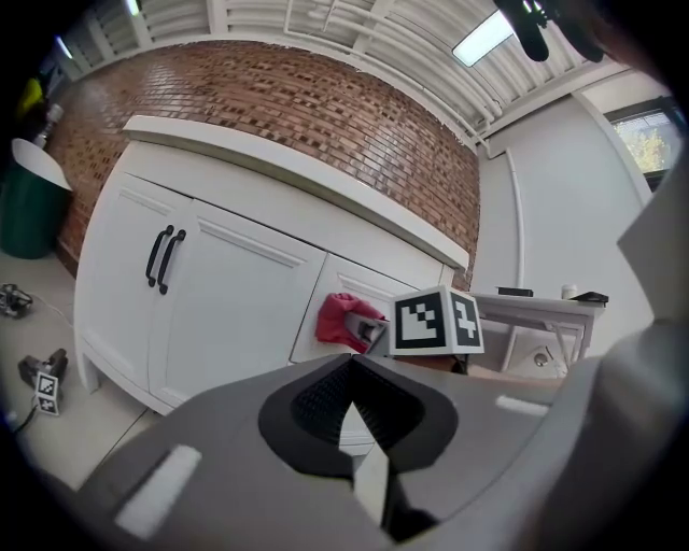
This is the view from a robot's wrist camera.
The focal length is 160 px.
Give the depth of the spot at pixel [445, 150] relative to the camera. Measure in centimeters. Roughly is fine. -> Close to 118cm.
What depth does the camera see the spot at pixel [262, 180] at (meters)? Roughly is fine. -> I'd say 0.28m.
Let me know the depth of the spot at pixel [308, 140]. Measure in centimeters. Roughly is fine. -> It's about 78cm away.
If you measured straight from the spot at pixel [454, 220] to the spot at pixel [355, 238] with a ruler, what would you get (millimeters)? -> approx 1269mm
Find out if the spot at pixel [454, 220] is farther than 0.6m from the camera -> yes
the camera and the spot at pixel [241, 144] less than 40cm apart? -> yes
